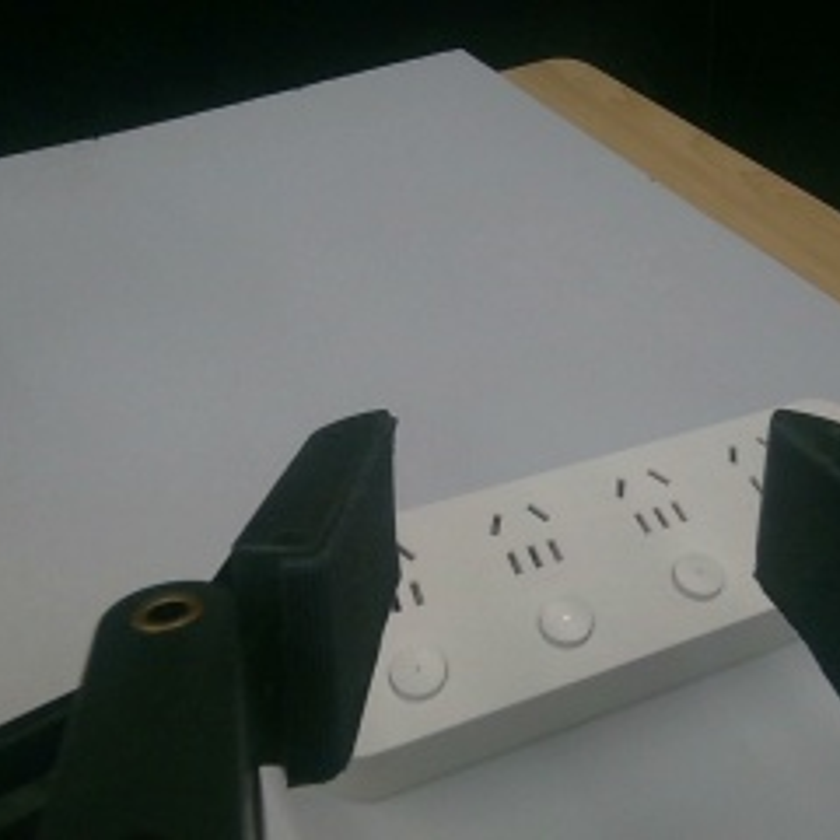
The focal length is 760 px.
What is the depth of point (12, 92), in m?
0.45
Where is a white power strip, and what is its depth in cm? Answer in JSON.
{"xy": [582, 600], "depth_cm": 21.1}
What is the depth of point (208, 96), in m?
0.51
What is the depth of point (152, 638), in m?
0.06
